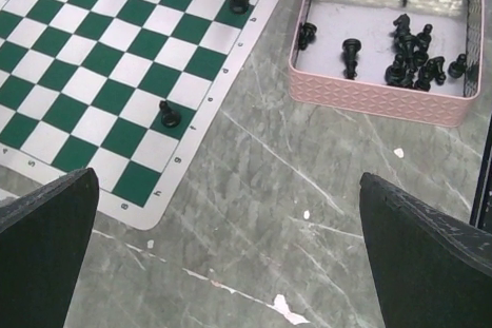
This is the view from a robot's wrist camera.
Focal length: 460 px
- Relative to where the hand is now, is the board @ (107,34) left or right?
- left
- Relative to where the hand is now, is the tray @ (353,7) left or right?
- right
- How far to go forward till I'm level with the board @ (107,34)? Don't use digits.
- thirty-three centimetres
- What's the forward offset of the tray from the fingertips along the tool axis? Don't use digits.
- thirty-five centimetres
